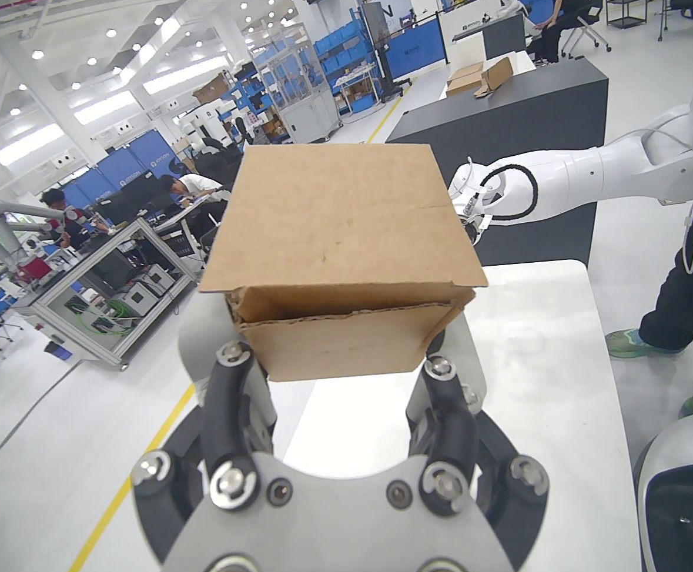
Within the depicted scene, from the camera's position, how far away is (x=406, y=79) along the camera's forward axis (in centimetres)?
659.2

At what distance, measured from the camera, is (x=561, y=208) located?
0.443 meters

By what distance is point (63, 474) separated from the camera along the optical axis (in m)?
1.796

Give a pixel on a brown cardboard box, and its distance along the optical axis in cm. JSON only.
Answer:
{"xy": [337, 217], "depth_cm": 9.5}

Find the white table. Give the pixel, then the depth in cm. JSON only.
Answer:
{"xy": [536, 366], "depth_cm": 52.3}

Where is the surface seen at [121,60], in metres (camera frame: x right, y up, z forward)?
(-5.218, 5.272, 6.055)

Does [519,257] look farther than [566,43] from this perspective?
No

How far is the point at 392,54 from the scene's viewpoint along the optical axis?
6.319 metres

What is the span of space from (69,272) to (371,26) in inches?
270.82

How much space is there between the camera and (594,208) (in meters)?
1.063

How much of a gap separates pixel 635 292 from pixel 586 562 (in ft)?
4.452

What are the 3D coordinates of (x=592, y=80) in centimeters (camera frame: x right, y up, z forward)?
(75.5, 63.2, 81.7)

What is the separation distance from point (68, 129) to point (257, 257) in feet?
24.789

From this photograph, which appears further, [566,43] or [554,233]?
[566,43]

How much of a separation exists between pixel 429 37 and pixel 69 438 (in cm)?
877.2

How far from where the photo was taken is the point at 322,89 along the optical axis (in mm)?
5683

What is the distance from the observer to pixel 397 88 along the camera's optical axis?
6132mm

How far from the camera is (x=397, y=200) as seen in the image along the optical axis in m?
0.102
